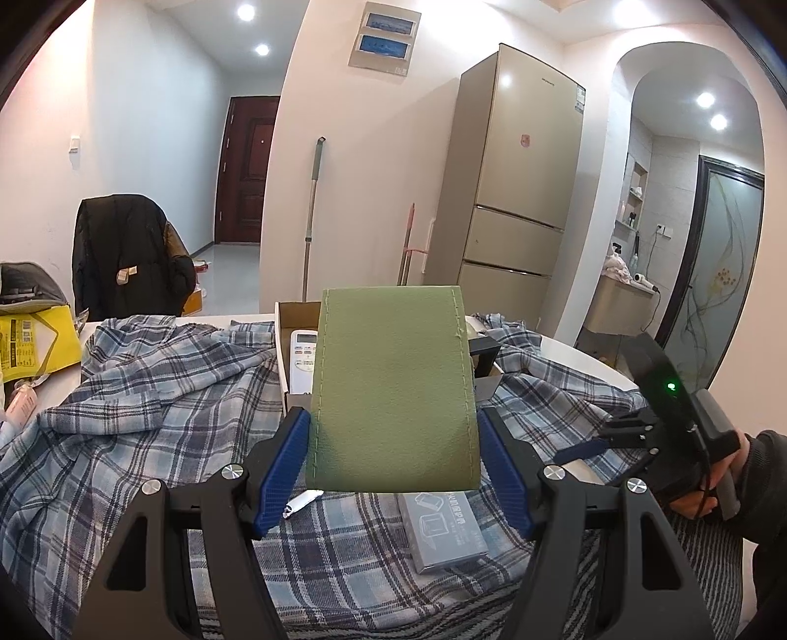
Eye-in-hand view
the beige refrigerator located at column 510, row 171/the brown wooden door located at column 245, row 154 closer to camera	beige refrigerator
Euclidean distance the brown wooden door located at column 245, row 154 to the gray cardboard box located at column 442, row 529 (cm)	445
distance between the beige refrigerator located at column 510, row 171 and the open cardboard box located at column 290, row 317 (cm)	116
